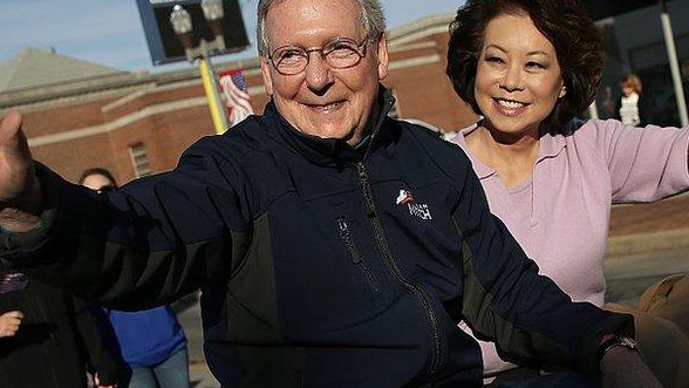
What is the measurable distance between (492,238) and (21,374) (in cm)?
302

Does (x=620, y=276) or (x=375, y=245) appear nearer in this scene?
(x=375, y=245)

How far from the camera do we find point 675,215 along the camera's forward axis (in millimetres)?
11076

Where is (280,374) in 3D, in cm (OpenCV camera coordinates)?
(-13, 37, 177)

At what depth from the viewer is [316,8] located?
2.05 meters

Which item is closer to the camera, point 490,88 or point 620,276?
point 490,88

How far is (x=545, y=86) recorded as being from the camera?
292 centimetres

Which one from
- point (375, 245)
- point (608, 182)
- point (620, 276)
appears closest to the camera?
point (375, 245)

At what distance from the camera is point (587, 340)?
6.66 ft

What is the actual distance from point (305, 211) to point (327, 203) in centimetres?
6

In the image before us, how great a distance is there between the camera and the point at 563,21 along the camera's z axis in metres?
2.89

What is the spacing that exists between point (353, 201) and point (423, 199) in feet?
0.73

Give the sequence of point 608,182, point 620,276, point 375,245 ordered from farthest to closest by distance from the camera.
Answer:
point 620,276 → point 608,182 → point 375,245

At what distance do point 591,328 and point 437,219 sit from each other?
45 centimetres

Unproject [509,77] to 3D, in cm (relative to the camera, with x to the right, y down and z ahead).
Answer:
(55, -39, 294)

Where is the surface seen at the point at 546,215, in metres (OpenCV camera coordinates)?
(0.66, 0.07, 2.85)

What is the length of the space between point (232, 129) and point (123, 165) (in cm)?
3804

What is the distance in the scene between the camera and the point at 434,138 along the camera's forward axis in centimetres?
232

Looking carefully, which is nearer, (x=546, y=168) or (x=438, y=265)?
(x=438, y=265)

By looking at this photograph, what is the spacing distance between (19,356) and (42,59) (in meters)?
48.7

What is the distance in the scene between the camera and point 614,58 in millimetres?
15201

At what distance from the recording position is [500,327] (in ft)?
7.23

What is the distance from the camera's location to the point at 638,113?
14.0 m
